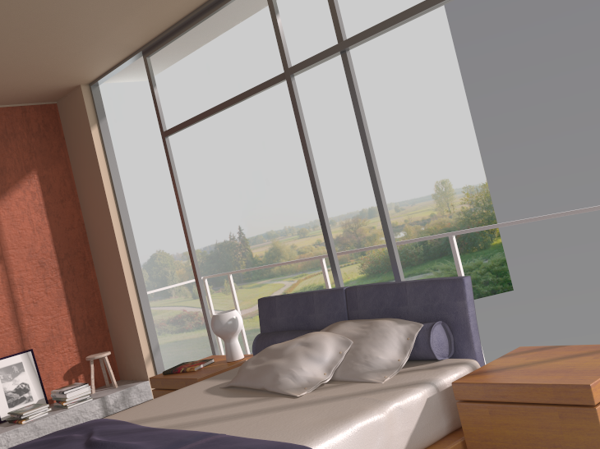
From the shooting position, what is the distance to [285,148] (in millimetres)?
23880

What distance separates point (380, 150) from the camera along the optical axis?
24014 millimetres

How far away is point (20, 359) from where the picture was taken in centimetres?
662

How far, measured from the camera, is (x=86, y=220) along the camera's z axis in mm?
7221

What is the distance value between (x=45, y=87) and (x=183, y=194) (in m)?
17.1

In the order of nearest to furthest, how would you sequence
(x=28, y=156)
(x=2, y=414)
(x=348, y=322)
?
(x=348, y=322), (x=2, y=414), (x=28, y=156)

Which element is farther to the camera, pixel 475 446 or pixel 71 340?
pixel 71 340

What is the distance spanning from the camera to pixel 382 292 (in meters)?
4.06

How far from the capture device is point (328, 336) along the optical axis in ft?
12.7

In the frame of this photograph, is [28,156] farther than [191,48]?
Yes

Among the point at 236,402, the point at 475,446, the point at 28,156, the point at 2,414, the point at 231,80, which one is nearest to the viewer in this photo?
the point at 475,446

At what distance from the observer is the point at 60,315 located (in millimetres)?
6963

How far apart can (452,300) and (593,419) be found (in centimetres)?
107

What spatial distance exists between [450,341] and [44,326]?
450 centimetres

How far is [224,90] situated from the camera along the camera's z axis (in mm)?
23814

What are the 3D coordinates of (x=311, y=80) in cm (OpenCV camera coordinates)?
(39, -473, 2394)

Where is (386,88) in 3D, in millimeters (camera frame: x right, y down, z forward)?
(2843, -4485, 24046)

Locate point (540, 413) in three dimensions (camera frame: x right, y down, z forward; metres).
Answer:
(0.94, 0.74, 2.90)

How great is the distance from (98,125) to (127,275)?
147 centimetres

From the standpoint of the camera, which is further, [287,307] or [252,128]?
[252,128]

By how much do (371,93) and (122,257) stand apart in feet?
59.8

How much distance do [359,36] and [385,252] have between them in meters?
19.8

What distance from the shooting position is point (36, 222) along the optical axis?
6.95 m
